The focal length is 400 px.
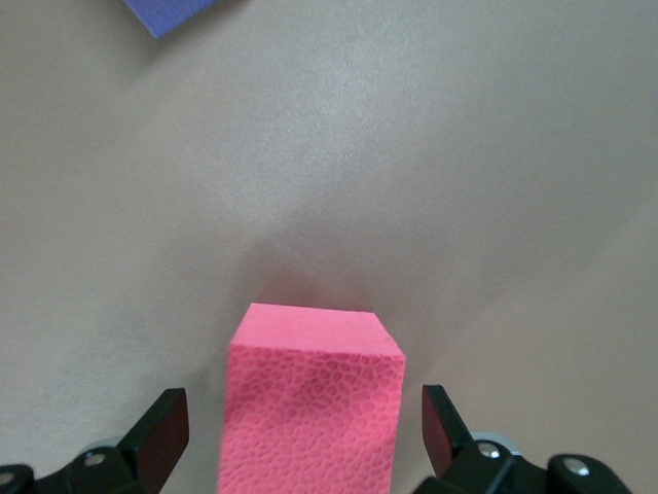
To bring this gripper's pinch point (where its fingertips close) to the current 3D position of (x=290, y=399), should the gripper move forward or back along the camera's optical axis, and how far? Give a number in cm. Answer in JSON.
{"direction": "back", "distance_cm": 2.9}

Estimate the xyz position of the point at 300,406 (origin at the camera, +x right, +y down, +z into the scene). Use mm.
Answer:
(-10, 54, 136)

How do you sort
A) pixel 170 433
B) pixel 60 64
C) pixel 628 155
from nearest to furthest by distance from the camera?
1. pixel 170 433
2. pixel 60 64
3. pixel 628 155

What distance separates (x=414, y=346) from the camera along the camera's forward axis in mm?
198

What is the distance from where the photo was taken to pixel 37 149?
6.91 inches

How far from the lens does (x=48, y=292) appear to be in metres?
0.182

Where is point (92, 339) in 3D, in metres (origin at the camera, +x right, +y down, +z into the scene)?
(-0.112, 0.042, 0.185)

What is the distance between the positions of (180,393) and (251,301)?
56 millimetres

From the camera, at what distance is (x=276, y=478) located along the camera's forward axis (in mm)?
137

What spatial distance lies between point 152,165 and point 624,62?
0.756 feet

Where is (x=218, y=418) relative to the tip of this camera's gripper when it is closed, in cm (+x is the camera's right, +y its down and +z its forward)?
(-4.4, 2.3, 3.0)

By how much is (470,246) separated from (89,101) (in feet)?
0.616

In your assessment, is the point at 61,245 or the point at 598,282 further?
the point at 598,282

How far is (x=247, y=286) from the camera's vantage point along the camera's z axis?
188 millimetres

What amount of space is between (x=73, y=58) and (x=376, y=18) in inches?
5.36

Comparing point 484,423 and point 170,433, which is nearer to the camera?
point 170,433

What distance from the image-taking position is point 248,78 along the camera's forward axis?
0.589ft

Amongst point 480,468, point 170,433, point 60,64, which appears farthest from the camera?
point 60,64

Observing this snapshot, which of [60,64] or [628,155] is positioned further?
[628,155]

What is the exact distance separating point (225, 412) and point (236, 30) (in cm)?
15.9

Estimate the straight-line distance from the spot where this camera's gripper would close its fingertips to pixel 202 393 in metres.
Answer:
0.060

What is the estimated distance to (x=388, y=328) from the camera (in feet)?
0.642

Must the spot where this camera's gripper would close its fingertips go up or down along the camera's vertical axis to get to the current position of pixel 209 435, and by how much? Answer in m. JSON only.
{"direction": "down", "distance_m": 0.032}

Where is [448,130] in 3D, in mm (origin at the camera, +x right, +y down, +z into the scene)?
(56, -56, 189)

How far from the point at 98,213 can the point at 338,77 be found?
4.98 inches

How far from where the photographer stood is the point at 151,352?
0.188 metres

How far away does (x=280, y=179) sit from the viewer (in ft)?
0.607
